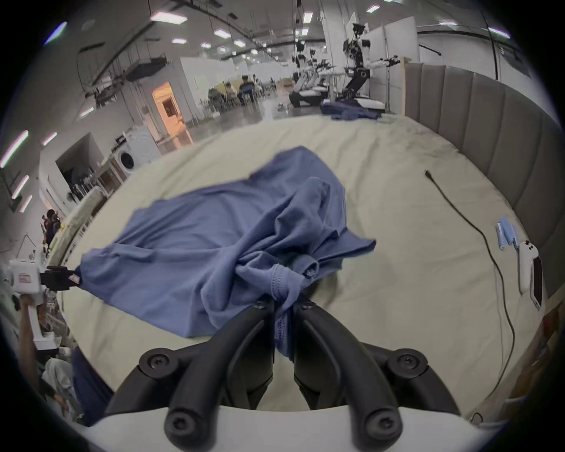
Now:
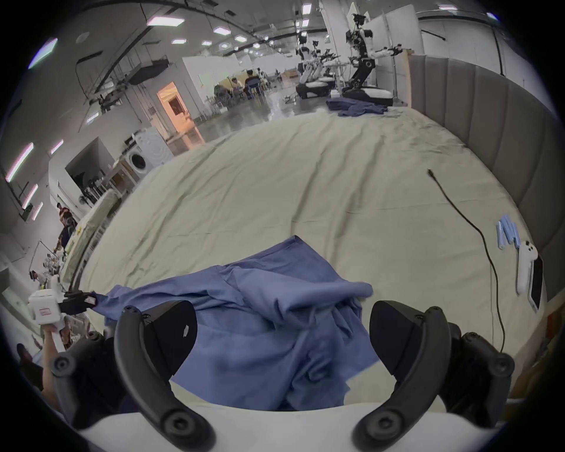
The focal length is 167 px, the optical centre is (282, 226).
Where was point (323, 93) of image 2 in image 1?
[316, 102]
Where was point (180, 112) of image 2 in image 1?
[173, 114]
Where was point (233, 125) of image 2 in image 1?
[224, 129]
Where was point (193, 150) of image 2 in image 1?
[181, 150]
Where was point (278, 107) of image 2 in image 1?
[270, 114]
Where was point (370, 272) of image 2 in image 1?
[370, 276]
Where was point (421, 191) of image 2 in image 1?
[419, 192]
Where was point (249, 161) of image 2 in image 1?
[237, 159]
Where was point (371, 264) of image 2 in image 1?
[371, 267]
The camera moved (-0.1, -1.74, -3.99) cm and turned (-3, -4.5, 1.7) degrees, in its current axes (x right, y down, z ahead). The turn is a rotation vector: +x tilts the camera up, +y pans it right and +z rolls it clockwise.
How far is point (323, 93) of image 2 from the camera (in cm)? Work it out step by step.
In image 1: (316, 102)
Lens distortion: too large to triangulate
Estimated depth ≈ 289.2 cm
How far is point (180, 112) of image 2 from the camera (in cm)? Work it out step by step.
In image 1: (173, 114)
Lens distortion: too large to triangulate
Estimated depth ≈ 515.0 cm
